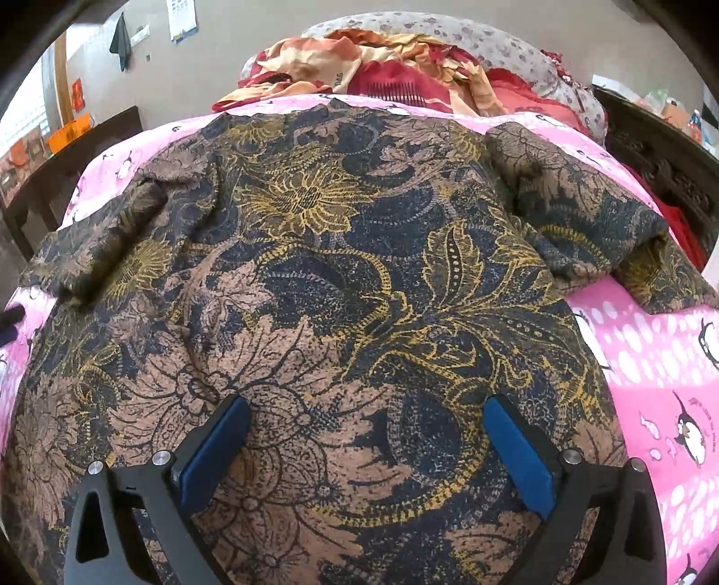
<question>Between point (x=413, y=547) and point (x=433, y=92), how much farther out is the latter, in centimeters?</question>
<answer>Relative to point (x=413, y=547), point (x=433, y=92) is further back by 43 cm.</answer>
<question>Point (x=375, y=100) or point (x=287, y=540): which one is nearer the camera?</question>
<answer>Point (x=375, y=100) and point (x=287, y=540) differ in depth, and the closer of them is point (x=287, y=540).</answer>
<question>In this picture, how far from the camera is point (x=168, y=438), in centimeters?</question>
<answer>Point (x=168, y=438) sits 9 cm from the camera.</answer>
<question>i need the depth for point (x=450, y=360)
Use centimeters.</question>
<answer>Seen from the camera, point (x=450, y=360) lies at a depth of 11 cm.</answer>
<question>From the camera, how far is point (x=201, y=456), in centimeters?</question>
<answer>The range from the camera to point (x=201, y=456) is 7 cm.</answer>
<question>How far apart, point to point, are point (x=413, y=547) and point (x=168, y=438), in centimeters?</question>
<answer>Going straight from point (x=413, y=547) to point (x=168, y=438) covers 11 cm.</answer>
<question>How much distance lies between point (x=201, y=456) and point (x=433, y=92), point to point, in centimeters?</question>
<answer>From point (x=201, y=456) to point (x=433, y=92) it is 77 cm.</answer>
